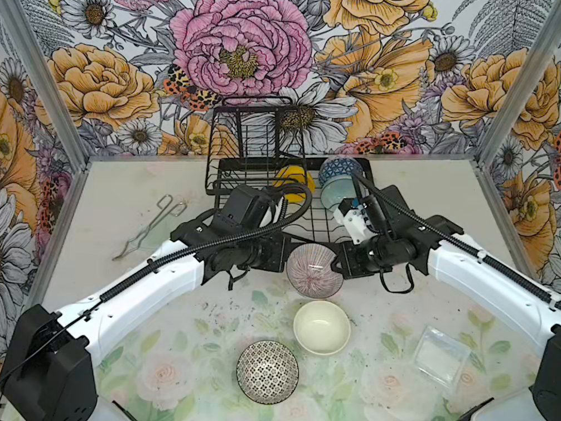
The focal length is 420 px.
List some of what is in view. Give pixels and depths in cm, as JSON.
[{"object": "dotted pattern bowl", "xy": [267, 365], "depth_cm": 84.7}, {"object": "clear plastic container", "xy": [438, 356], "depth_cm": 87.7}]
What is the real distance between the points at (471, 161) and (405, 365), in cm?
68.6
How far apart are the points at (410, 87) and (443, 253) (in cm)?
65.2
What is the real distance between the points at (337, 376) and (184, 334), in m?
0.326
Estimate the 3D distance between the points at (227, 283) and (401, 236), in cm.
27.8
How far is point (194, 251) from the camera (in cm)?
55.8
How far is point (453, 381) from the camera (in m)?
0.838
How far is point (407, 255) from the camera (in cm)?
61.7
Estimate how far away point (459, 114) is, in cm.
117.6
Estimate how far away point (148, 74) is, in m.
1.069
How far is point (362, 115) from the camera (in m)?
1.170
